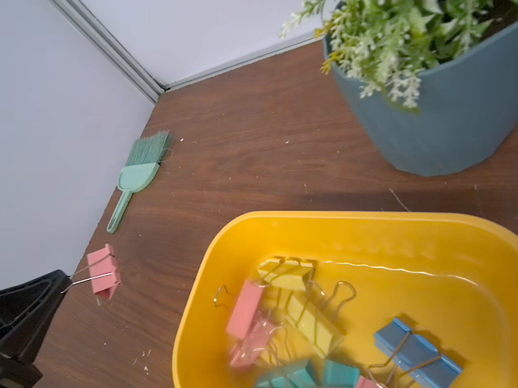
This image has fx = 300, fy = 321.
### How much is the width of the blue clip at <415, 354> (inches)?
1.1 inches

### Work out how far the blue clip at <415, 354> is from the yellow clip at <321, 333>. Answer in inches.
2.7 inches

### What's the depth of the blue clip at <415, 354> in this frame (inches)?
8.6 inches

